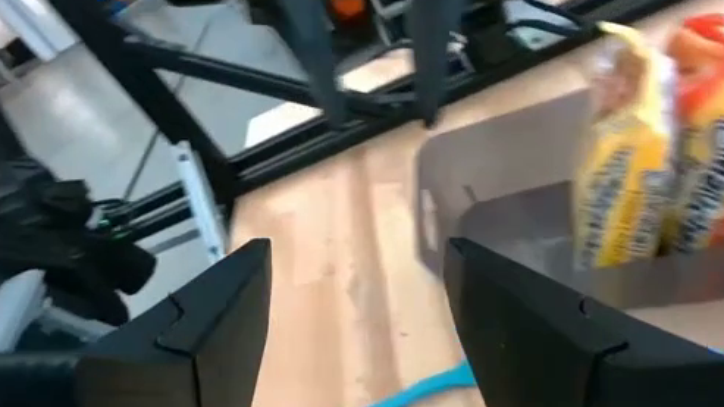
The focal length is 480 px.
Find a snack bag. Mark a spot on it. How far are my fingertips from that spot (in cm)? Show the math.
Where the fingertips would meet: at (356, 256), depth ≈ 10.9 cm
Snack bag: at (626, 166), depth ≈ 24.2 cm
Ahead = object depth - fingertip depth = 24.2 - 10.9 = 13.3 cm
Right of the fingertips ≈ 15.1 cm
Down from the fingertips ≈ -2.3 cm
Total distance = √(ahead² + right² + down²) = √(13.3² + 15.1² + (-2.3)²) = 20.3 cm
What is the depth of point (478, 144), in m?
0.387
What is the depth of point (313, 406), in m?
0.364
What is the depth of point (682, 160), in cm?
26.2
